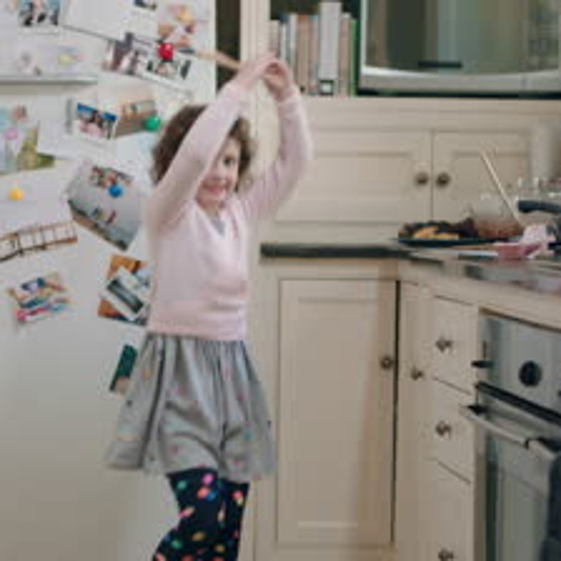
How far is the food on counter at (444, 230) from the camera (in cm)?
392.0
